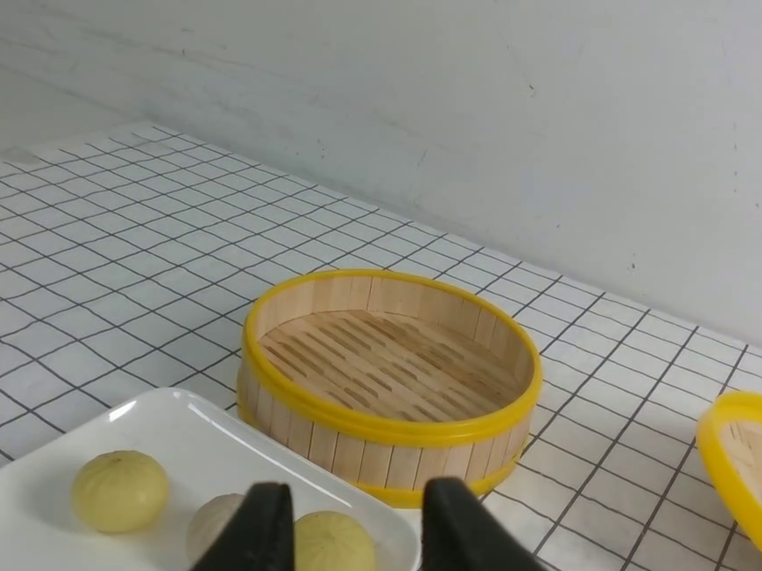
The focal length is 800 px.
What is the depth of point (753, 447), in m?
0.539
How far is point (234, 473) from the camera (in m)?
0.532
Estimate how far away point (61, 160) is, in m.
1.050
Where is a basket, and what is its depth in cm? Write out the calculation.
Location: (392, 376)
Edge pixels: (251, 309), (523, 445)
Apparent size = √((523 − 251)² + (445 − 309)²) = 304 px
Physical size ≈ 22.3 cm
Depth = focal length × physical size ÷ apparent size = 800 × 22.3 ÷ 304 = 58.7 cm
